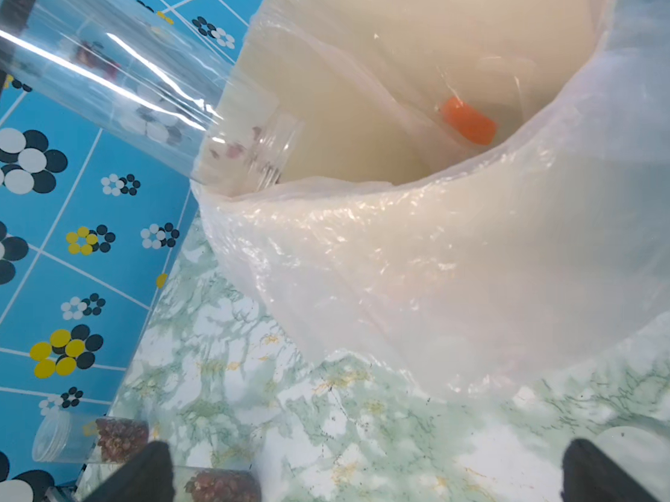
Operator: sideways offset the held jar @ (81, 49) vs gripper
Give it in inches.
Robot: I'd say 5.2 in left.
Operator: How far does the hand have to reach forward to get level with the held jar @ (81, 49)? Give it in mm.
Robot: 141 mm from the fingertips.
